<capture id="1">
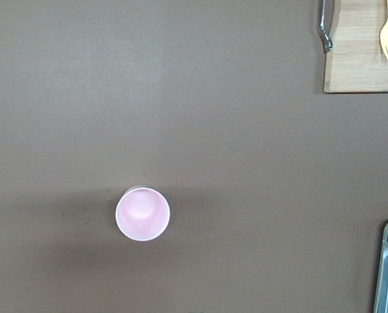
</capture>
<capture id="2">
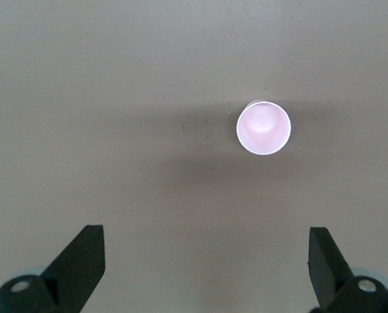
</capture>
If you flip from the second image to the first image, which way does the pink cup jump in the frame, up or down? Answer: down
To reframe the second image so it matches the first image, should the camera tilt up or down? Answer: up
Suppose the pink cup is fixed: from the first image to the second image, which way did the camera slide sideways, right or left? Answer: left
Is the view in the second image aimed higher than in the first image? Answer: no
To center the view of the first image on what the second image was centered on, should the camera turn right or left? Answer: left
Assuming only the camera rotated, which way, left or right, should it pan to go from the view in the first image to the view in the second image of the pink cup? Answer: left
